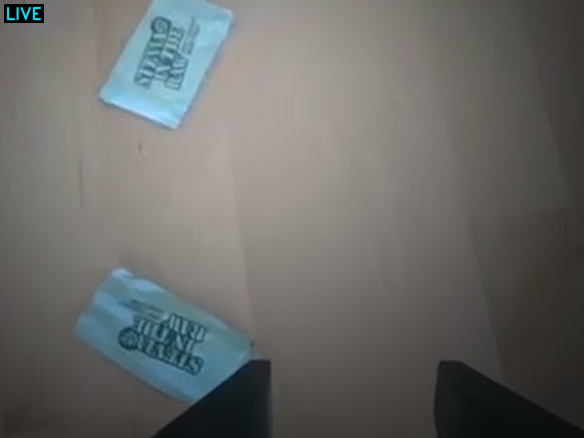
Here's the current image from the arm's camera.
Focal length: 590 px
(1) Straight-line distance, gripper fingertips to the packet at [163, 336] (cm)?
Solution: Measured from the fingertips, the packet at [163, 336] is 12.6 centimetres away.
